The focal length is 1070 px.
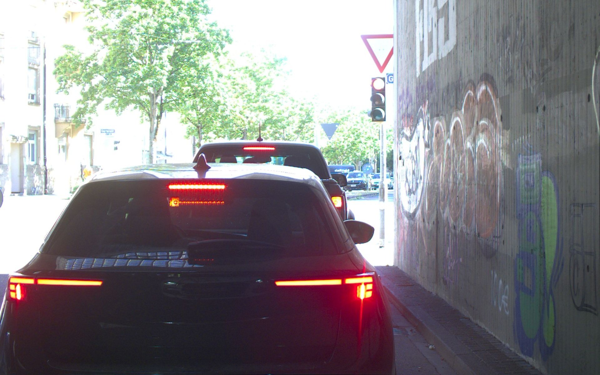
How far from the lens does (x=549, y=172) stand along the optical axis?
736cm

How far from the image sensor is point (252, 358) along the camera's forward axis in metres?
4.25

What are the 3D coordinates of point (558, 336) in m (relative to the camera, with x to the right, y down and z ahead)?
(1.74, 1.01, 7.14)

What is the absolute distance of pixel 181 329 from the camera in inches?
168

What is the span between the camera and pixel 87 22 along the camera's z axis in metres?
64.2

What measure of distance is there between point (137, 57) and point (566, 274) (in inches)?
2178

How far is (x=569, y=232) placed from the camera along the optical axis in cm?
687

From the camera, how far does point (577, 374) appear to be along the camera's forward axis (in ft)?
21.9

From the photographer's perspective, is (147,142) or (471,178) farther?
(147,142)

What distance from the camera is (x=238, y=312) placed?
14.1 ft

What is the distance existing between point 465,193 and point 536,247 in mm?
3033

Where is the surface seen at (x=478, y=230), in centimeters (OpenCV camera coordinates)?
(171, 44, 1013)

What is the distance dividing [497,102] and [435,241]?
150 inches

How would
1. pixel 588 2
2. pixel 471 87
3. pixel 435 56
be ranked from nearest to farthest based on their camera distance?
pixel 588 2 < pixel 471 87 < pixel 435 56

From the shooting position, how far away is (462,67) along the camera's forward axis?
1085cm

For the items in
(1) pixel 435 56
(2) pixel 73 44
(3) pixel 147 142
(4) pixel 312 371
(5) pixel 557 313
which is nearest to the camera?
(4) pixel 312 371

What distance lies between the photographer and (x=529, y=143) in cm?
795

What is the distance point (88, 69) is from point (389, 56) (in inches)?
1567

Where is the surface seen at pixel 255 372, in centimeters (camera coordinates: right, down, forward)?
(-17, 75, 428)

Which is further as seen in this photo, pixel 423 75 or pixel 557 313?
pixel 423 75

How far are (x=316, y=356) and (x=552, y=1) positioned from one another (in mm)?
3700

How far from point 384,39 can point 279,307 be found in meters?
15.8

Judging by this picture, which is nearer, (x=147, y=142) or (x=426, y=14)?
(x=426, y=14)
